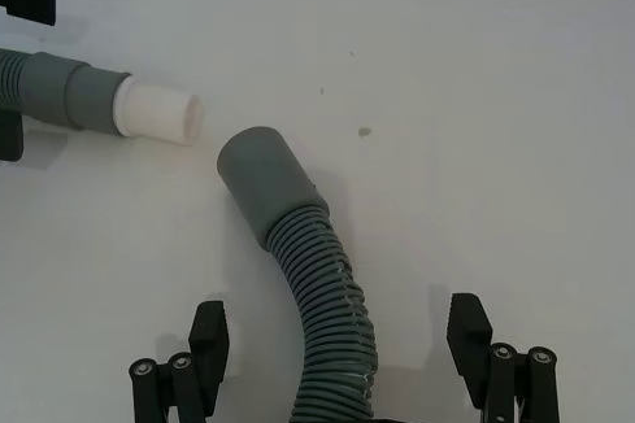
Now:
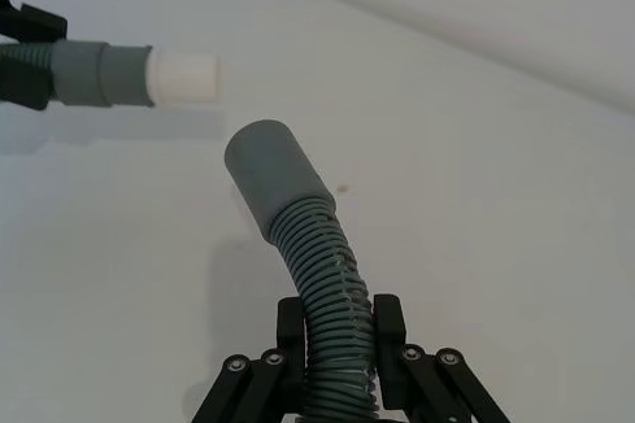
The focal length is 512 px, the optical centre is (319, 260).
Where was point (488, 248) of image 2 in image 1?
[527, 206]
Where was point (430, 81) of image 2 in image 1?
[451, 7]
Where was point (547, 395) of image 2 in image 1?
[601, 380]
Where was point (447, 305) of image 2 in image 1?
[479, 276]
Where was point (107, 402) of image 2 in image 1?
[81, 405]
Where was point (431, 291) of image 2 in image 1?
[460, 259]
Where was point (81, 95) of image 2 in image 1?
moved
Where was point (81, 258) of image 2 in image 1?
[46, 234]
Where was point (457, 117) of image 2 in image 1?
[485, 50]
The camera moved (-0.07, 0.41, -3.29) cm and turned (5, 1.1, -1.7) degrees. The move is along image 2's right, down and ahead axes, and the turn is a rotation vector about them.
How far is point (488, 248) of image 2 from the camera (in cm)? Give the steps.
Same point in image 1: (527, 206)
Lens distortion: small
With the camera's turn undone = (527, 206) rotated by (-5, -1.1, 1.7) degrees = (515, 257)
Shift in x = 515 − 488 = 27 px
Pixels from centre = 515 − 319 = 196 px
Depth = (focal length × move right − pixels from centre × move ahead) / shift = (512 × (-0.07) − 196 × (-3.29)) / 27 = (-35.84 − (-644.84)) / 27 = 609 / 27 = 22.6 cm
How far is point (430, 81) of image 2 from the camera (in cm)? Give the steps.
Same point in image 1: (451, 7)
Lens distortion: small
With the camera's turn undone = (451, 7) rotated by (-5, -1.1, 1.7) degrees = (442, 65)
Shift in y = 65 − 81 = -16 px
Pixels from centre = 65 − 260 = -195 px
Depth = (focal length × move down − pixels from centre × move ahead) / shift = (512 × 0.41 − (-195) × (-3.29)) / (-16) = (209.92 − 641.55) / (-16) = -431.63 / (-16) = 27.0 cm
